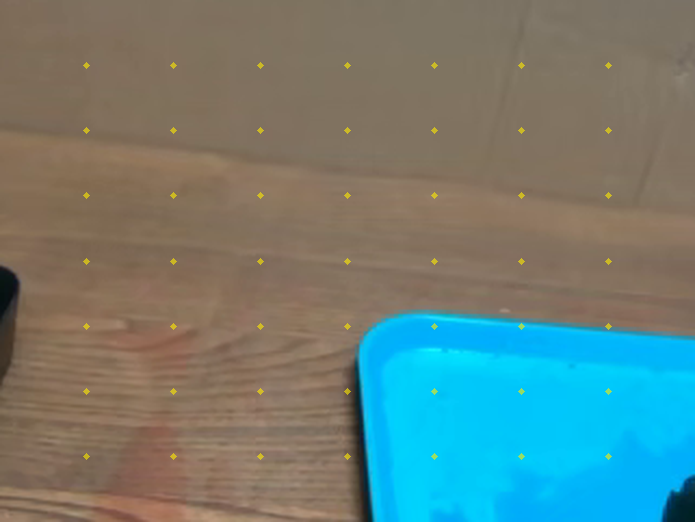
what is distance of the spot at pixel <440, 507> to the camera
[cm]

Approx. 31.1 cm

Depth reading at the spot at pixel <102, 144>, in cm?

Approx. 59.9 cm

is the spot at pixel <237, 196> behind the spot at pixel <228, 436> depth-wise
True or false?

True

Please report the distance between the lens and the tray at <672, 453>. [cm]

Approx. 36.4 cm

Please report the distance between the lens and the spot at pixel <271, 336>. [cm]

Approx. 40.1 cm

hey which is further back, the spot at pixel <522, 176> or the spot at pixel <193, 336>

The spot at pixel <522, 176>

